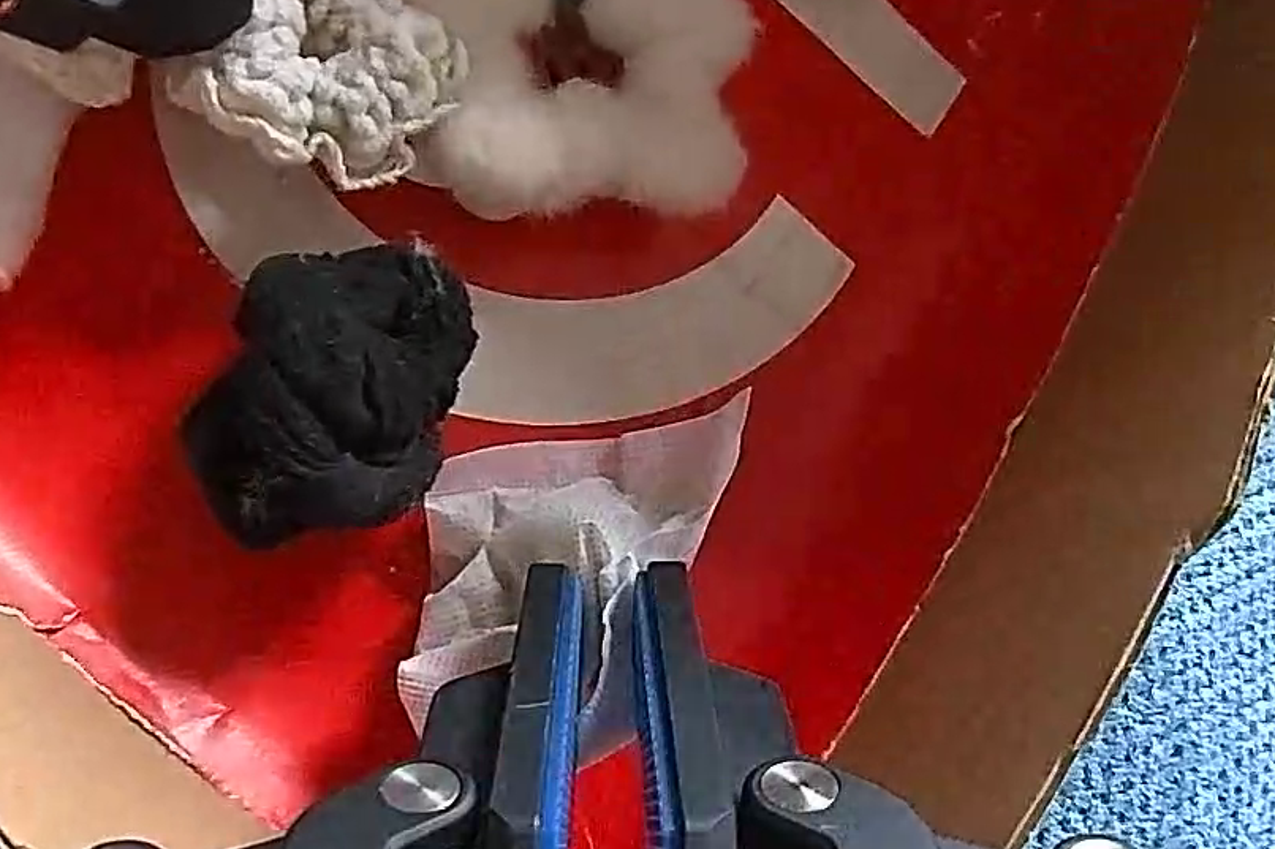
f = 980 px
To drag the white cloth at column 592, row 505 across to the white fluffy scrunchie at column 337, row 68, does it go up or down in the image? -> Up.
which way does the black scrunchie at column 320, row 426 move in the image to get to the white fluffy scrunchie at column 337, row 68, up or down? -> Up.
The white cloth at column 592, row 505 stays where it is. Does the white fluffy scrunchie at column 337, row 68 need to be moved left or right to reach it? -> Right.
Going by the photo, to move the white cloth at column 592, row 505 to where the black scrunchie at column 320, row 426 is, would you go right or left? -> Left.
